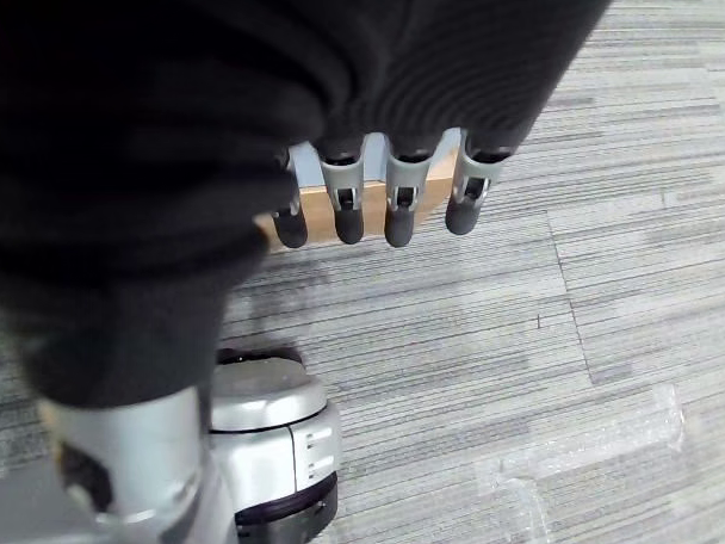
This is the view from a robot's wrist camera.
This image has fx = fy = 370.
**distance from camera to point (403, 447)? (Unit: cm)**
Around 52.1 cm

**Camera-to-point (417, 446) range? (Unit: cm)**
Around 52.4 cm

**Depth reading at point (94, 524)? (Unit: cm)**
Around 15.4 cm

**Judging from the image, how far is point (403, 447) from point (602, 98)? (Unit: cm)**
Around 68.4 cm

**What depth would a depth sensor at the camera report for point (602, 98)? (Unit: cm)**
Around 69.3 cm

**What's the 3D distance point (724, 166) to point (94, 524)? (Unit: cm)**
Around 100.6 cm

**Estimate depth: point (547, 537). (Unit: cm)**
Around 52.4 cm

